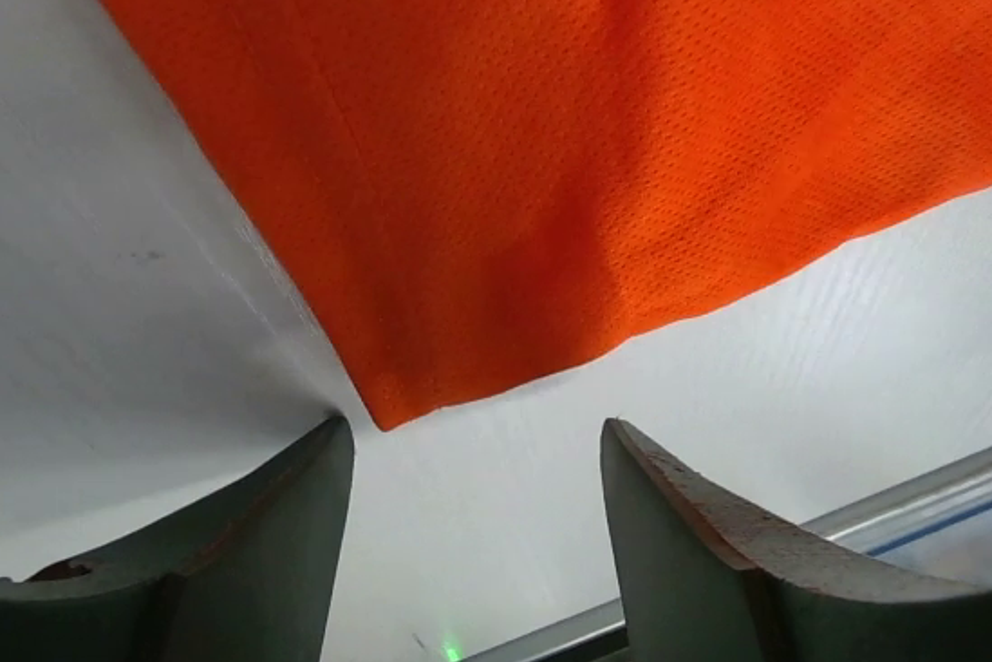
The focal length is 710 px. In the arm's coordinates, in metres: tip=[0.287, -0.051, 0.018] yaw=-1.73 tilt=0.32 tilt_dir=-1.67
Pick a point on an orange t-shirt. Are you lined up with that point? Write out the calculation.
Orange t-shirt: at (519, 140)
Where the gripper would land: (462, 409)
Error right in the picture: about 0.007 m
Error up in the picture: about 0.069 m
Picture right, in the arm's axes = (cos(yaw), sin(yaw)) = (cos(-1.73), sin(-1.73)) = (-0.159, -0.987)
Picture up, in the arm's axes = (-sin(yaw), cos(yaw)) = (0.987, -0.159)
Move = error right * picture right + error up * picture up = 0.007 * (-0.159, -0.987) + 0.069 * (0.987, -0.159) = (0.067, -0.018) m
New position = tip + move = (0.287, -0.051) + (0.067, -0.018) = (0.354, -0.069) m
Distance to move = sqrt(0.067^2 + (-0.018)^2) = 0.069 m
Lined up (within 0.02 m)? 0.069 >= 0.02, so no
